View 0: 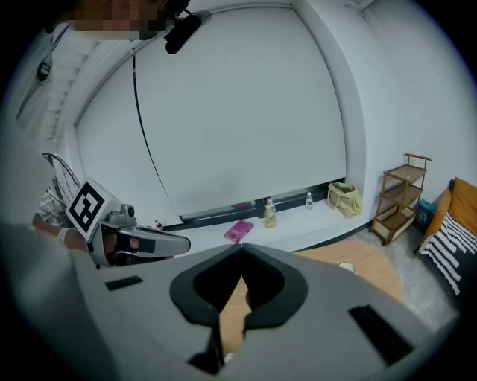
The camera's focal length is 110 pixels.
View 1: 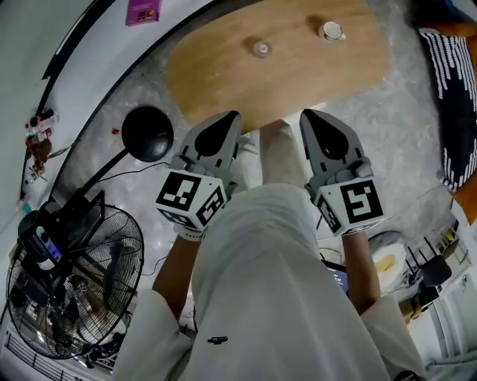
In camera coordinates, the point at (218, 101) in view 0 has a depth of 68.7 centimetres.
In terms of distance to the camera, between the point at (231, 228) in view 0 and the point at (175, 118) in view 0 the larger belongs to the point at (231, 228) in view 0.
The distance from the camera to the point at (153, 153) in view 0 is 82.2 centimetres.
